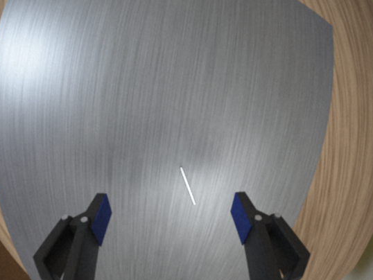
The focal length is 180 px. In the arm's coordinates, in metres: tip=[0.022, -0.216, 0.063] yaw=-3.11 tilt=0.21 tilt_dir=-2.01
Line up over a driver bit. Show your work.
Driver bit: at (187, 185)
Spot straight below the gripper: (166, 181)
Gap right in the image: about 0.020 m
Gap up in the image: about -0.005 m
Image right, in the arm's axes = (cos(yaw), sin(yaw)) = (cos(-3.11), sin(-3.11)) = (-1.000, -0.032)
Image up, in the arm's axes = (-sin(yaw), cos(yaw)) = (0.032, -1.000)
Move = gap right * image right + gap up * image up = 0.020 * (-1.000, -0.032) + (-0.005) * (0.032, -1.000) = (-0.020, 0.004) m
Target = tip + move = (0.022, -0.216) + (-0.020, 0.004) = (0.002, -0.212) m
Distance to move = sqrt((-0.020)^2 + 0.004^2) = 0.02040 m
Already lined up (within 0.02 m)? 0.02040 >= 0.02, so no
